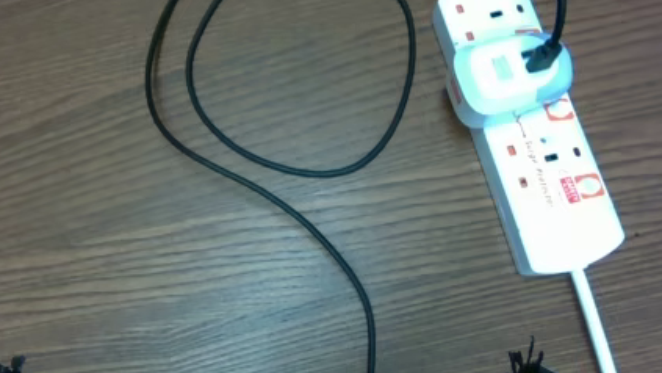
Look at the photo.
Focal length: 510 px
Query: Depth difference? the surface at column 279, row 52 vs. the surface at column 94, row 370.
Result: roughly 6.3 centimeters
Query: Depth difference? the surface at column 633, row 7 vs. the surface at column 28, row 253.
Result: roughly 5.9 centimeters
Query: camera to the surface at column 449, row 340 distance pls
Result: roughly 34.2 centimeters
